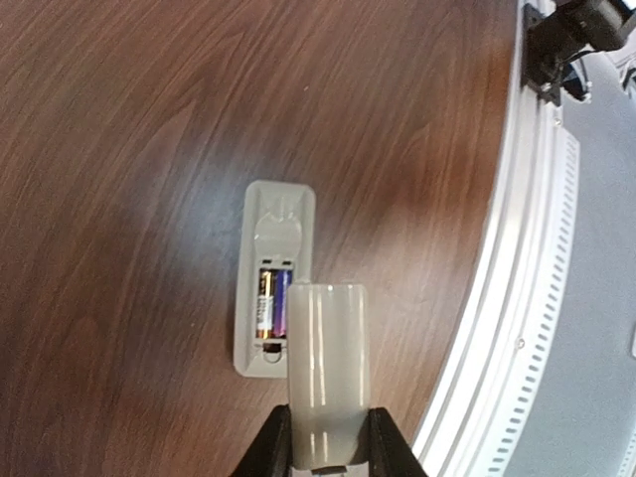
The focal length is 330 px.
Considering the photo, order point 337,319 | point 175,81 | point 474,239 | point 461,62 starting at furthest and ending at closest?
point 461,62, point 474,239, point 175,81, point 337,319

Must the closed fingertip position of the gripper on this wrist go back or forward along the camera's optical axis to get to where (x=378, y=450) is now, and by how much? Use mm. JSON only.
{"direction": "back", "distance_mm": 25}

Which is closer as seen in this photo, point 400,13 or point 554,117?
point 400,13

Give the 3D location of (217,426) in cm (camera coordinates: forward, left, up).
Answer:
(20.9, 7.9, -12.8)

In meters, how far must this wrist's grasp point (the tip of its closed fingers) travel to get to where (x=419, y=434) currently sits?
0.199

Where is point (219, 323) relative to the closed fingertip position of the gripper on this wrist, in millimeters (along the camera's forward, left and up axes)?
(126, 75, 1)

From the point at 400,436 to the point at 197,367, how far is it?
18.0 centimetres

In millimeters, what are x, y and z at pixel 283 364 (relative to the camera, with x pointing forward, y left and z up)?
(206, 28, -74)

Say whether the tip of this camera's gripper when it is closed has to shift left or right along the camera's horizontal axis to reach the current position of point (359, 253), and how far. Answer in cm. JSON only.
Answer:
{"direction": "right", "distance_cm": 2.3}

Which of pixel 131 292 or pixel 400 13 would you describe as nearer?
pixel 131 292

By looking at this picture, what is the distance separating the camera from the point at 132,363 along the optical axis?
0.656 ft

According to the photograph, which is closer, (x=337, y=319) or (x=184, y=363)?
(x=337, y=319)

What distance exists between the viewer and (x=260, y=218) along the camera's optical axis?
0.699ft

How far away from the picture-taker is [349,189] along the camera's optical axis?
25.3 centimetres

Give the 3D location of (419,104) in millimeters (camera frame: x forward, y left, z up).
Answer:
(281, -86, 132)

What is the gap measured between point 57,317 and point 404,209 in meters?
0.284

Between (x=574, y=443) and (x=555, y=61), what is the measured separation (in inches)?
19.55

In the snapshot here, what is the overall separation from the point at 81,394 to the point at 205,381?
0.100 m

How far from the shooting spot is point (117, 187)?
0.210 metres

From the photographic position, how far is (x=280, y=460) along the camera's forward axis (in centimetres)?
6.6

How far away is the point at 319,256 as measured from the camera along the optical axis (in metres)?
0.242

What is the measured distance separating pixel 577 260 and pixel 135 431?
463mm

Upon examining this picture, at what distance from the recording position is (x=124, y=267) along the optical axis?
0.206 m

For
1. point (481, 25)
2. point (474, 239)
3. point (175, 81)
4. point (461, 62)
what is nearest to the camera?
point (175, 81)

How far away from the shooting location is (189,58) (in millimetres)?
233

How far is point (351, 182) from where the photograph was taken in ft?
0.834

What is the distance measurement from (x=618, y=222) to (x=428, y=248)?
345mm
